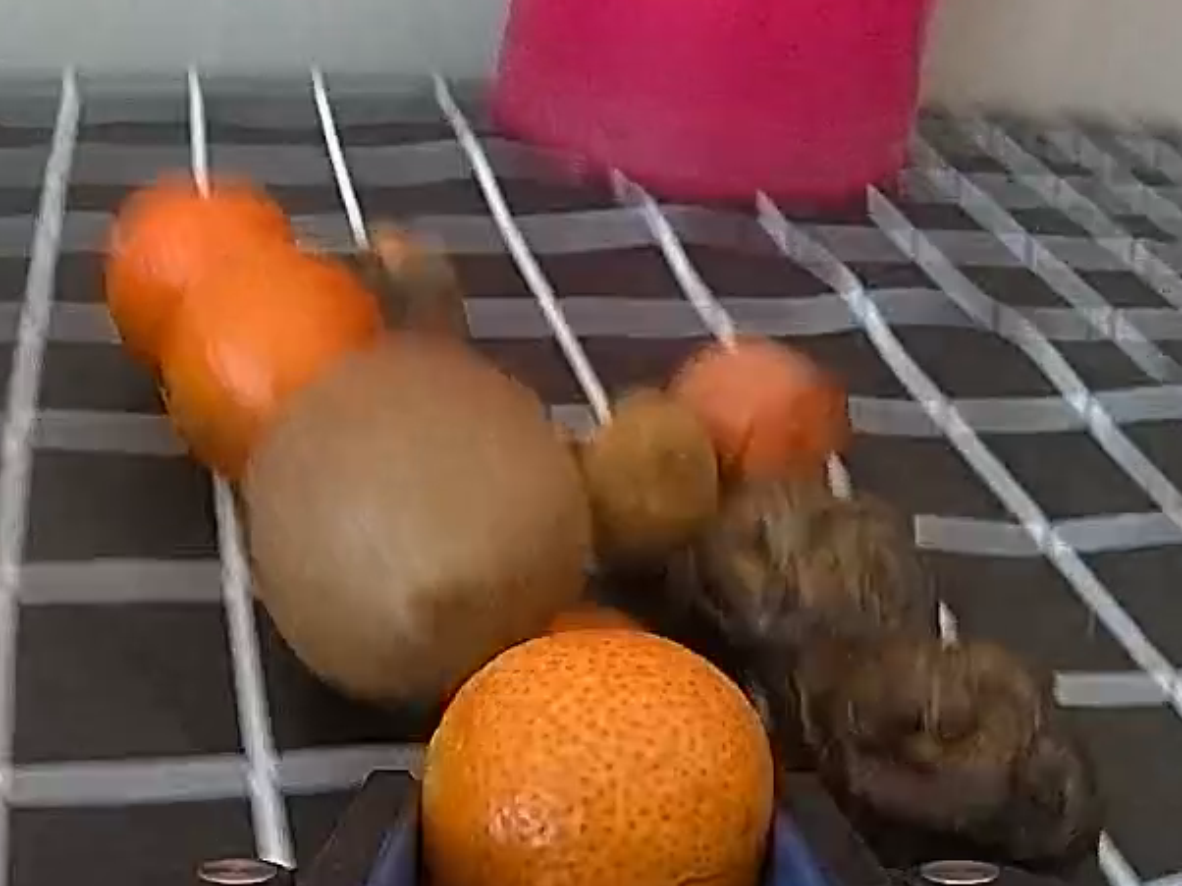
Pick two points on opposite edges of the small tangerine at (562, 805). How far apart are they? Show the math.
Actual span ≈ 3.4 cm
Edge pixels: (421, 805), (774, 805)
Span in the image = 774 - 421 = 353 px
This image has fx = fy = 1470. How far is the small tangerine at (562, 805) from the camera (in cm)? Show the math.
Distance from the camera = focal length * actual span / span in the image = 1470 * 3.4 / 353 = 14.2 cm
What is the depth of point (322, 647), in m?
0.192
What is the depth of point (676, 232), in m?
0.386
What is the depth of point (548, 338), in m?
0.326
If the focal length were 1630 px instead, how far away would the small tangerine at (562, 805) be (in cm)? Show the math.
Distance from the camera = focal length * actual span / span in the image = 1630 * 3.4 / 353 = 15.7 cm
